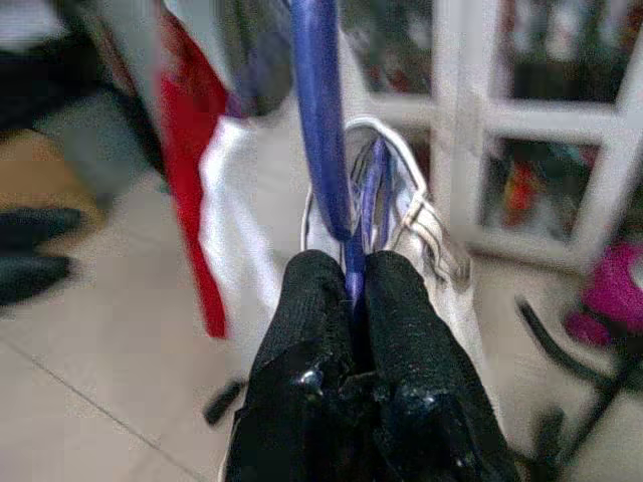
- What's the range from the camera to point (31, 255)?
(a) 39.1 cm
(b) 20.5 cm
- (b) 20.5 cm
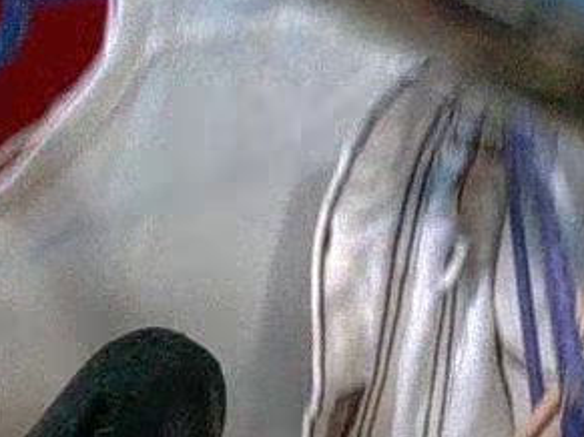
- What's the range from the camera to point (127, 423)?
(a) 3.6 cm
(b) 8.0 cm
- (b) 8.0 cm
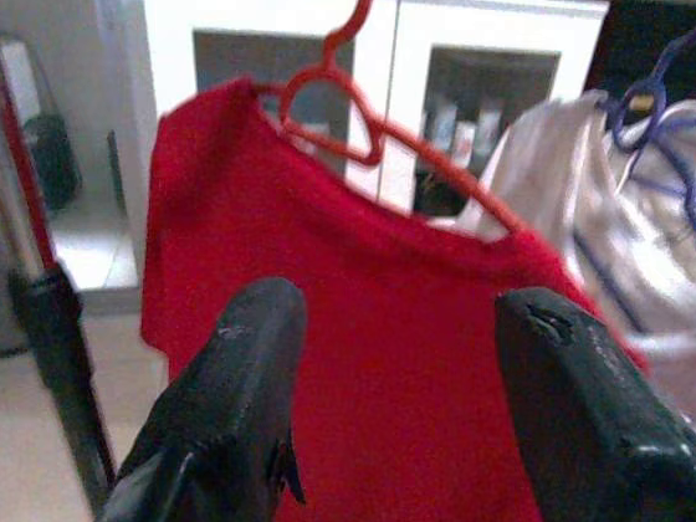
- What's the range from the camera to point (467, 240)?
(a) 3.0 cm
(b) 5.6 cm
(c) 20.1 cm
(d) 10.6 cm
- (c) 20.1 cm
